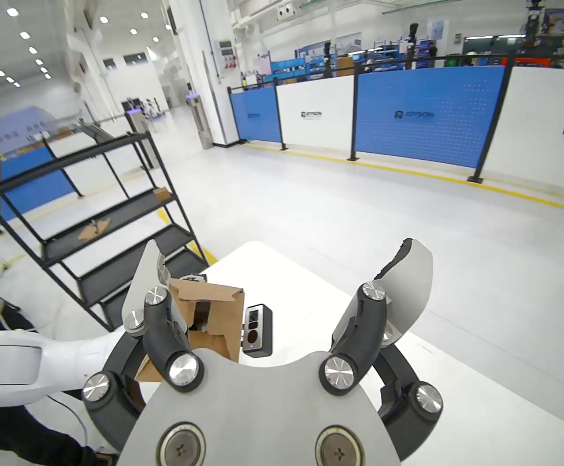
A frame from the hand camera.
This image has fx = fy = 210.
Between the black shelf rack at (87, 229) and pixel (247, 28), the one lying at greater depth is pixel (247, 28).
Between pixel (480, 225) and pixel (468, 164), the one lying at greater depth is pixel (468, 164).
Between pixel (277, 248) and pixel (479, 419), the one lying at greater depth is pixel (277, 248).
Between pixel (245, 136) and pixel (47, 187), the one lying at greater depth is pixel (245, 136).
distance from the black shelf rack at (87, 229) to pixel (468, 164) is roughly 3.46 metres
